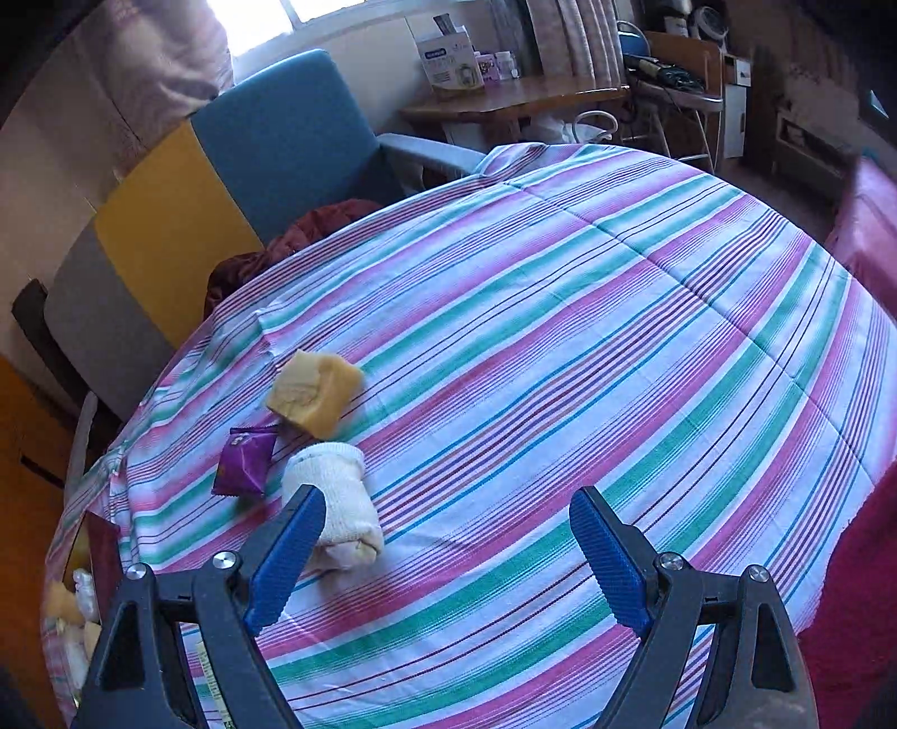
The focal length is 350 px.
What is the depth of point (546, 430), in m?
0.198
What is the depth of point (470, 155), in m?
0.488
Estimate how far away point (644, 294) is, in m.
0.229
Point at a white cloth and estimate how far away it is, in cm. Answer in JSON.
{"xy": [336, 504], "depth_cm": 16.6}
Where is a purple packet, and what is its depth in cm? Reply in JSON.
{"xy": [243, 462], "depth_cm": 21.5}
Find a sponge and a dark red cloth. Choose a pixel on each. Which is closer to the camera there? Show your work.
Sponge: at (314, 389), depth ≈ 22.7 cm
Dark red cloth: at (303, 236), depth ≈ 49.6 cm
Comparison: 22.7 < 49.6
Closer: sponge
